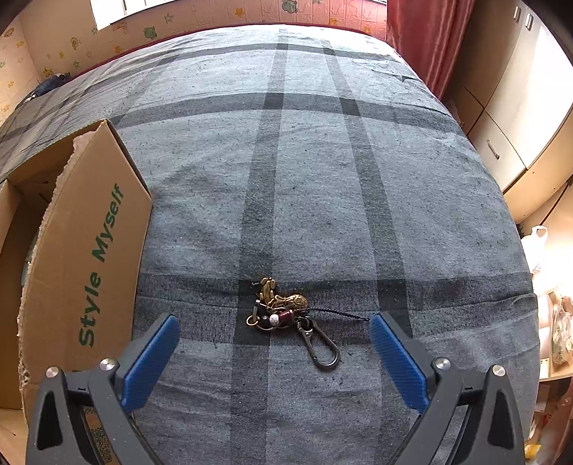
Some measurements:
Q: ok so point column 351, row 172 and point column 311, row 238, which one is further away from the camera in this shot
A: Point column 351, row 172
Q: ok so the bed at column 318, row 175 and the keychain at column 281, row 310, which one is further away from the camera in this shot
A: The bed
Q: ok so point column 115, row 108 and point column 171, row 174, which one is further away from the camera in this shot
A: Point column 115, row 108
